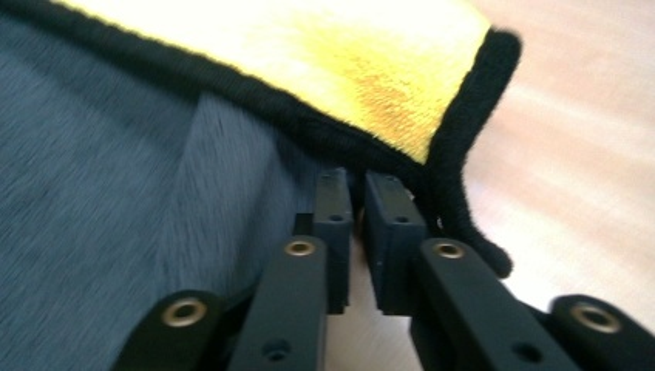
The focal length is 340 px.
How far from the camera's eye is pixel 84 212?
9.9 centimetres

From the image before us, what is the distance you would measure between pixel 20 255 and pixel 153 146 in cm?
4.7

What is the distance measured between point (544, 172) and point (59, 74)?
7.68 inches

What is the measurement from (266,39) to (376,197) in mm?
82

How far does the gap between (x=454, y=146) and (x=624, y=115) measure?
0.117 meters

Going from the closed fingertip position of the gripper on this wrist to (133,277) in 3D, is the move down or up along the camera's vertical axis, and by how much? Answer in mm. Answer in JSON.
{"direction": "down", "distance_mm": 19}

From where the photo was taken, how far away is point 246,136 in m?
0.105

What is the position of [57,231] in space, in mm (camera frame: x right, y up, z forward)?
(-77, -13, 95)

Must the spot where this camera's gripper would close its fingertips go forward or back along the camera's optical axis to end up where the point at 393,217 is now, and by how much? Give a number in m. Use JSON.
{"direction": "back", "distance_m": 0.037}

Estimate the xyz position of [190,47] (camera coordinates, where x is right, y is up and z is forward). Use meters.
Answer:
(-0.050, 0.051, 0.123)

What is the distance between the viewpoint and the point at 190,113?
12.3 cm

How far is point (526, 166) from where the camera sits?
0.134 metres

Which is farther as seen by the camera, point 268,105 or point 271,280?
point 268,105

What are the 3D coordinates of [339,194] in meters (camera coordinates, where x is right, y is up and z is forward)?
(0.003, -0.002, 0.088)

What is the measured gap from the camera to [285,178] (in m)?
0.106

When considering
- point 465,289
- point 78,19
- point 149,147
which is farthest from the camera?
point 78,19

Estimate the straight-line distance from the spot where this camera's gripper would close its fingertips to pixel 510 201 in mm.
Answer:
61

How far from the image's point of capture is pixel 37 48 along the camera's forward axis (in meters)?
0.137

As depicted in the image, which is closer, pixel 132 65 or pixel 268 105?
pixel 268 105

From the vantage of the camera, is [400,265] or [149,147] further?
[149,147]

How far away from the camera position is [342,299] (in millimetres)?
77

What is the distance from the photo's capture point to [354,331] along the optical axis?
10.8cm

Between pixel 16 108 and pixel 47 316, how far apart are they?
0.078 metres

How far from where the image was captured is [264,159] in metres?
0.103

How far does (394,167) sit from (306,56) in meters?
0.056

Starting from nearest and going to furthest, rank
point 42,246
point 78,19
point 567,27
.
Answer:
point 42,246
point 78,19
point 567,27

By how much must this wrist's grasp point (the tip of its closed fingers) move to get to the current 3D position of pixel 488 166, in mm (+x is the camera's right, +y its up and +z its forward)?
(55, 14, 20)
